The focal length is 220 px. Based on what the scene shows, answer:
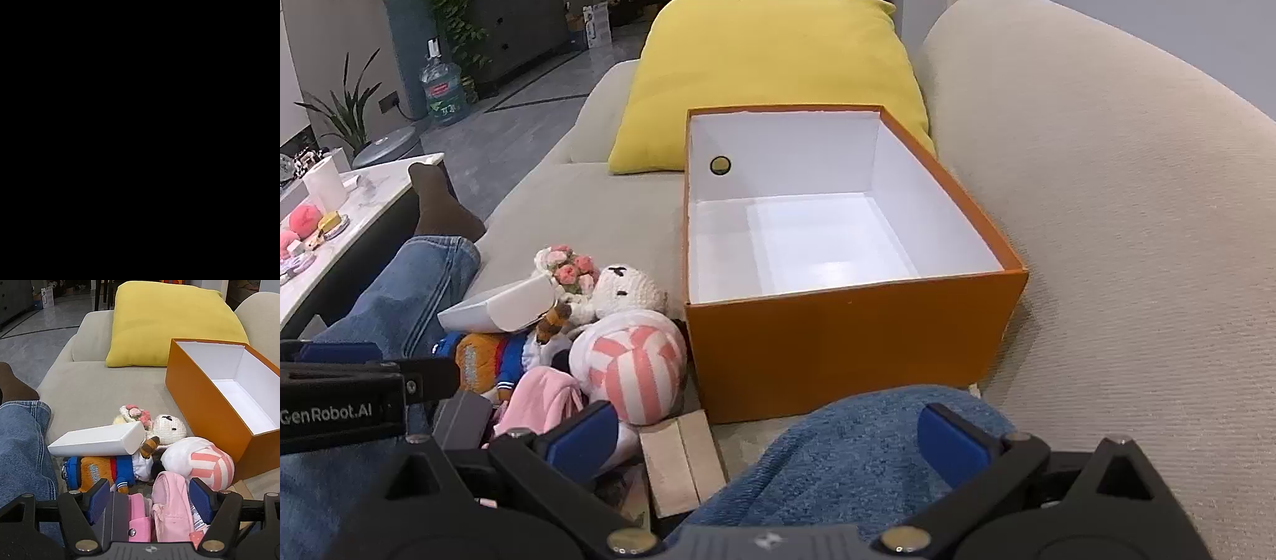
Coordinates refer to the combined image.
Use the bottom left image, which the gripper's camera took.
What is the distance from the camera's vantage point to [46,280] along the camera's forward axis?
10.791ft

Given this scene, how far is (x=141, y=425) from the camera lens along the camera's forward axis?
29.4 cm

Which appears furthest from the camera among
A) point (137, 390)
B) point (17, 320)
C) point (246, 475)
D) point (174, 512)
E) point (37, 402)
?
point (17, 320)

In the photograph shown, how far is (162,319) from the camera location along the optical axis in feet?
1.805

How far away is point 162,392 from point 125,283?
16.82 inches

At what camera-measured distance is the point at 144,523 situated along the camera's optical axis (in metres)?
0.231

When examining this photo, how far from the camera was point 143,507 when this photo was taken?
0.815 feet

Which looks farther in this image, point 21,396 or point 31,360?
point 31,360

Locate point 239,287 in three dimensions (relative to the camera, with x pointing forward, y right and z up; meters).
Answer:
(2.303, 1.313, 1.828)

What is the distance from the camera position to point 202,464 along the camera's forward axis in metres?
0.250

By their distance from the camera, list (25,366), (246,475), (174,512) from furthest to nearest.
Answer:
(25,366) → (246,475) → (174,512)

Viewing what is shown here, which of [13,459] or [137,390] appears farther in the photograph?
[137,390]

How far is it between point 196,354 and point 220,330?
0.591ft

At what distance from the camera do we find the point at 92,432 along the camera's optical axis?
0.300 meters

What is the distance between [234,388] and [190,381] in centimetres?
17.9

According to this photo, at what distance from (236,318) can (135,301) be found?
0.315 metres

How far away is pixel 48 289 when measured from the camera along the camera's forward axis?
2.898 metres

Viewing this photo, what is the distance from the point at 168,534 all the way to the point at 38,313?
11.449ft

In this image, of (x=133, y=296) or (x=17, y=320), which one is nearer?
(x=133, y=296)

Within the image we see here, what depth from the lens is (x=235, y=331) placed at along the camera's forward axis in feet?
1.810

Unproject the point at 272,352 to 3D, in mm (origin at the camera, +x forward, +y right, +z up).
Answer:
(490, 357, 189)

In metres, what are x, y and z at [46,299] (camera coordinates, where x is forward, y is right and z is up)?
(2.930, -1.571, 2.020)

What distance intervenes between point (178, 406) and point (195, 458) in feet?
0.713
